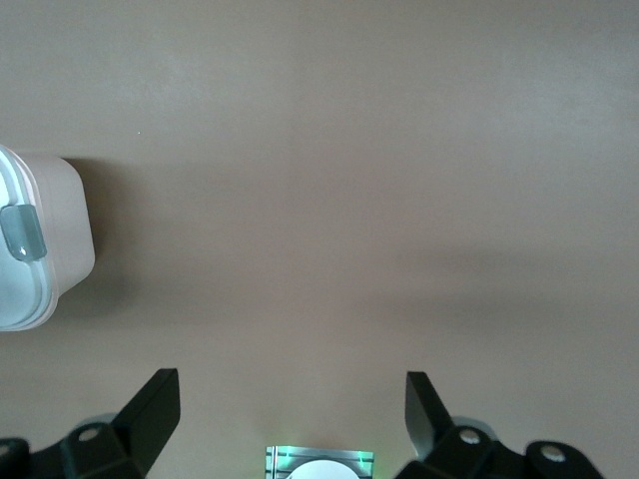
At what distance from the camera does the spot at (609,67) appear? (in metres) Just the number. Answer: 0.535
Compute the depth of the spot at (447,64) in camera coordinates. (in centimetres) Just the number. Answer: 53.7
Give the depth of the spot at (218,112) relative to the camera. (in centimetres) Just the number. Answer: 55.6
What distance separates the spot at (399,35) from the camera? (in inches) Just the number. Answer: 20.8
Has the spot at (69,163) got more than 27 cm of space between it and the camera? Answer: yes
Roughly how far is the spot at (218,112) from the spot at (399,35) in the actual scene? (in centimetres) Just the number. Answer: 27.7
